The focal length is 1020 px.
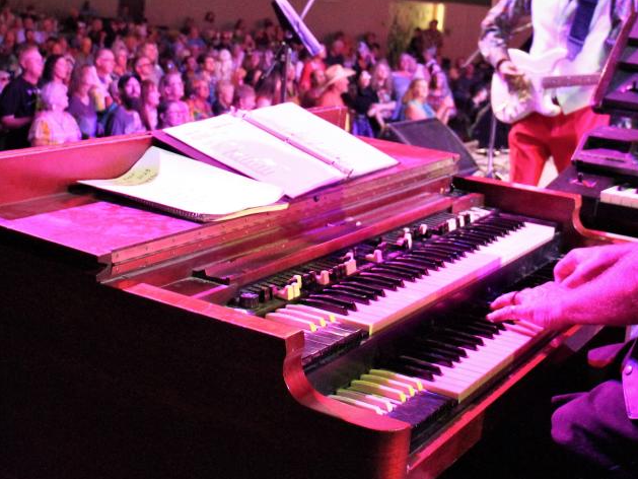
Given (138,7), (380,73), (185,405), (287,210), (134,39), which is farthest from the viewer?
(138,7)

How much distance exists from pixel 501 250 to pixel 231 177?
83cm

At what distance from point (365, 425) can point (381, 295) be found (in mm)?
650

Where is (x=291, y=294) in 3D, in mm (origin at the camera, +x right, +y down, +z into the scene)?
(-62, 124, 2304)

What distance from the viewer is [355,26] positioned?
72.2 ft

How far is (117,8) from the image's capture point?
25.9 m

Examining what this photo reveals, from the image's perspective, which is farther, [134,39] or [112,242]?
[134,39]

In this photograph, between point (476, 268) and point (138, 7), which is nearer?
point (476, 268)

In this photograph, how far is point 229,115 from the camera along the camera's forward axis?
300cm

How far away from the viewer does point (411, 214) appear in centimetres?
307

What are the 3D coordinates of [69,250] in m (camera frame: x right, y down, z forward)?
(-0.51, 0.02, 2.07)

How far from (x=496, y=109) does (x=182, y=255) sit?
3429 millimetres

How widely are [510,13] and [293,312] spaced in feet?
12.0

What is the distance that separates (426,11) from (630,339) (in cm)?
1850

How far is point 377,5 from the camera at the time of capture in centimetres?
2170

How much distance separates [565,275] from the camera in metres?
2.38

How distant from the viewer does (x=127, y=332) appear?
6.88ft

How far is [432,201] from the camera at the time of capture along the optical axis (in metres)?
3.24

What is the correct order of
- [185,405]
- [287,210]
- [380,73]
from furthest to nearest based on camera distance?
[380,73] → [287,210] → [185,405]

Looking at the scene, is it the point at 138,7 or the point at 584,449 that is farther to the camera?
the point at 138,7

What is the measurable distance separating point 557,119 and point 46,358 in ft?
12.3

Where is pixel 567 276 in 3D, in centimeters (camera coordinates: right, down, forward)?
(57, 8, 235)

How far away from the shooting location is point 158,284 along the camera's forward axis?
86.6 inches
